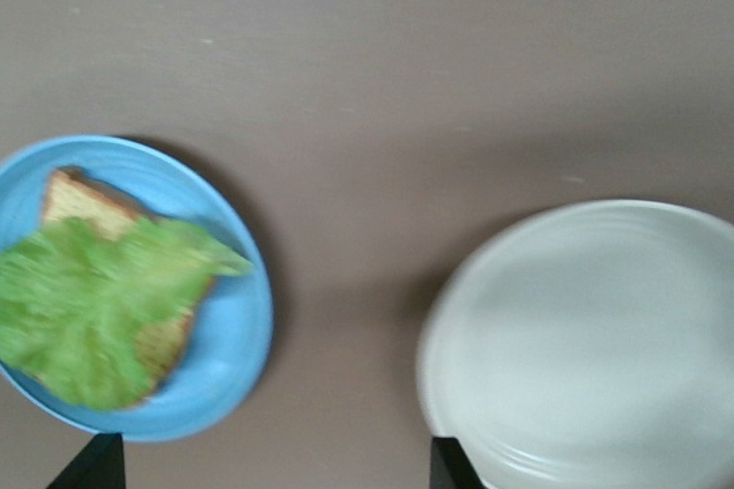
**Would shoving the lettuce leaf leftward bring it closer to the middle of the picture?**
no

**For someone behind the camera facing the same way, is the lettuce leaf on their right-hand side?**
no

